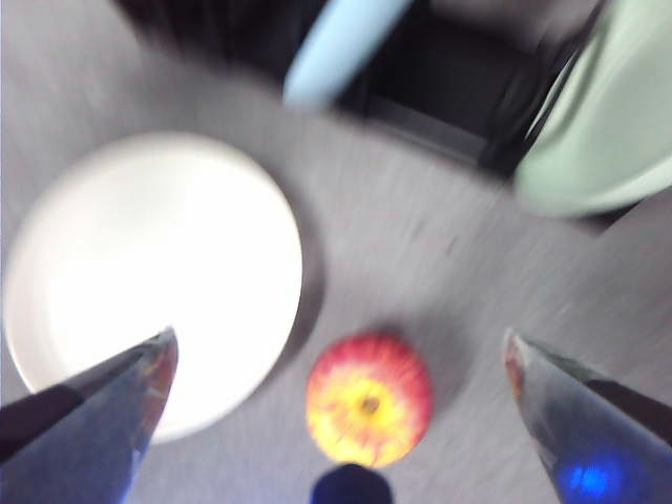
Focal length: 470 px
Input: please estimate depth for the apple
Use cm.
Output: 24.1
Input: Which way to the apple from the tool tip, left or right?
Output: right
Input: Teleop question: on the wrist feed, do I drive up or down to aim at the apple?
Output: down
